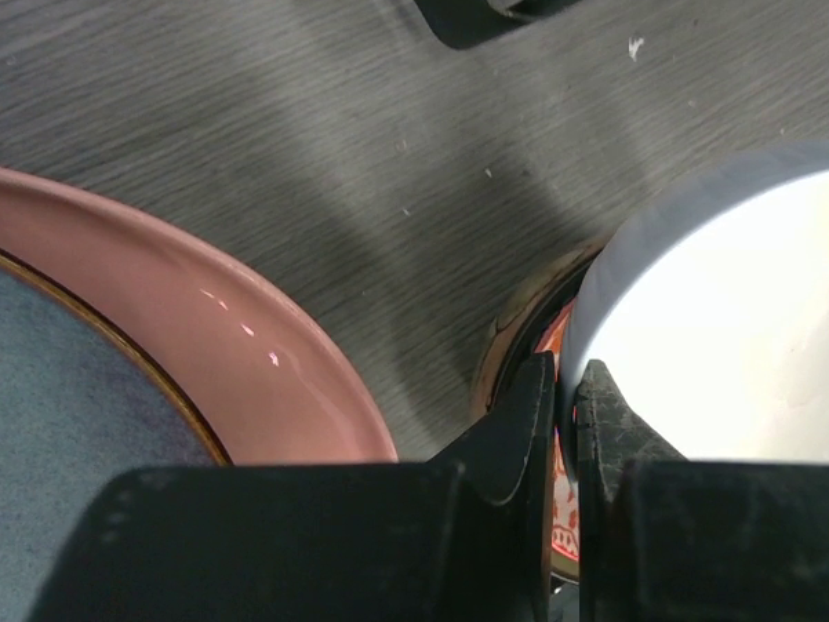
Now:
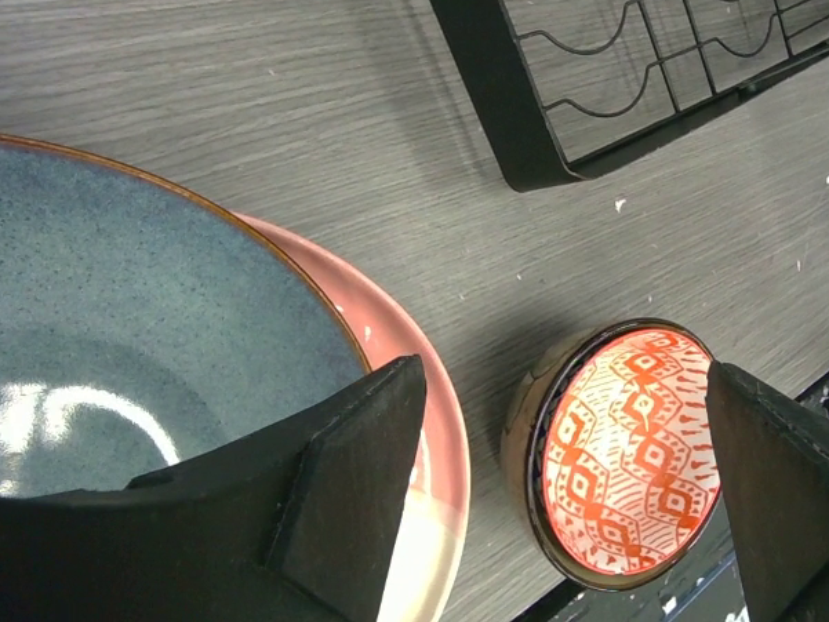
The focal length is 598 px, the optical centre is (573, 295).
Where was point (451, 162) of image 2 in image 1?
[359, 12]
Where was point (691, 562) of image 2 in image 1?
hidden
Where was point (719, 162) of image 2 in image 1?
out of view
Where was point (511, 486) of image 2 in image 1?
hidden
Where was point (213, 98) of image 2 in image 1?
out of view
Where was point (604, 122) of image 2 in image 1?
out of view
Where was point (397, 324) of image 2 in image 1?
[249, 292]
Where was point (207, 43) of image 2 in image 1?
out of view
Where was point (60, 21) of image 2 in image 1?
out of view
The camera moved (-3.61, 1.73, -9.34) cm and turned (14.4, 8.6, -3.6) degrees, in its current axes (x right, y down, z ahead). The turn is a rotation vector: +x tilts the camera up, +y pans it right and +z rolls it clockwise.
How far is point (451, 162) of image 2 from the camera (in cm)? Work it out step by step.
Same point in image 1: (359, 12)
Lens distortion: small
With the camera's turn undone = (359, 12) rotated by (-14.4, -8.6, 3.6) degrees = (289, 153)
Disparity in x = 289 - 451 = -162 px
Pixels from centre = 289 - 573 = -284 px
Depth = (focal length * move right - pixels from centre * move ahead) / disparity = (598 * (-3.61) - (-284) * (-9.34)) / (-162) = (-2158.78 - 2652.56) / (-162) = -4811.34 / (-162) = 29.7 cm
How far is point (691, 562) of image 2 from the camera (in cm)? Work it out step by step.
Same point in image 1: hidden, so can't triangulate
Depth by eye: about 39.9 cm
